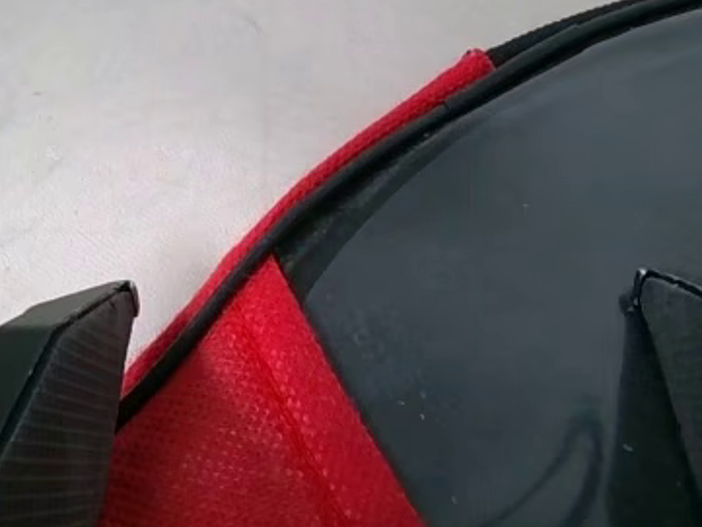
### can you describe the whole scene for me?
a dark, smooth panel with a curved edge fills the right side, with red textured fabric joined to it at the lower left and black piping along the rim. it's resting on a pale, slightly marked surface. dark gripper fingers poke in from the left and right edges.

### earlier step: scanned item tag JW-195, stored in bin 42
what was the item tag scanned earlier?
the item tag was JW-195.

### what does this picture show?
a close-up of an item with red woven fabric, a smooth dark panel and black piping along its curved edge, lying on a pale surface.

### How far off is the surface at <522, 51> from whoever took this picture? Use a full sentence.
In this image, the depth of the surface at <522, 51> is roughly 139 mm.

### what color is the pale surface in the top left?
off-white or light grey

